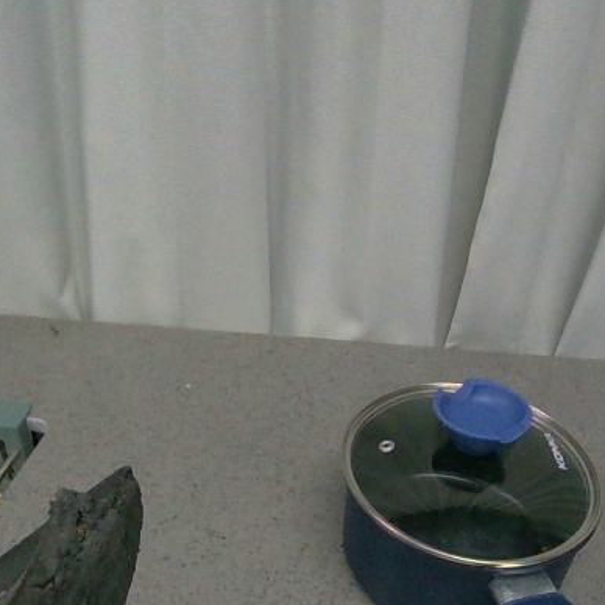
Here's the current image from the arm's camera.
### I need to line up with the pot at <426, 540>. How far sideways (meters)? Format: JSON Use signs: + is right.
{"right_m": 0.043}

### From the gripper's perspective, how far above or below its aim is the pot at <426, 540> (meters)? Format: JSON Positive means up.
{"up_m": -0.200}

### Given the gripper's current pointing direction, how far ahead of the fingertips is the pot at <426, 540> (meters)? Format: JSON
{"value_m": 0.191}

